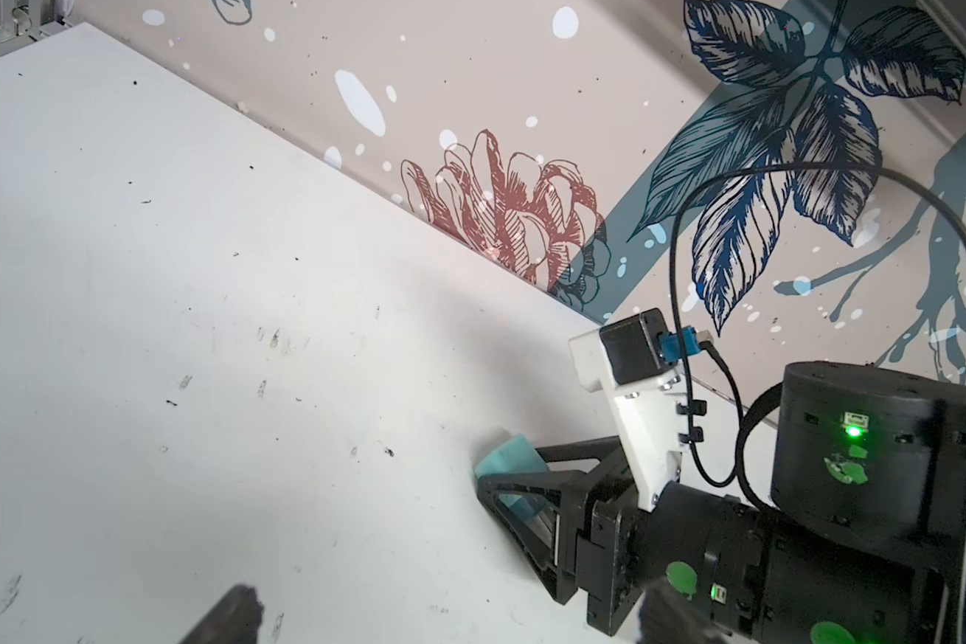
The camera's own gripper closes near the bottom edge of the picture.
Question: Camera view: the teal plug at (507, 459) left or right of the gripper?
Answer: right

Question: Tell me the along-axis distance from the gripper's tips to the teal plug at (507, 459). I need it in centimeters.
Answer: roughly 19.0 centimetres

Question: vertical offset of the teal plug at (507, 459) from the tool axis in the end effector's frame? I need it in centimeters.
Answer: 13.2 centimetres down

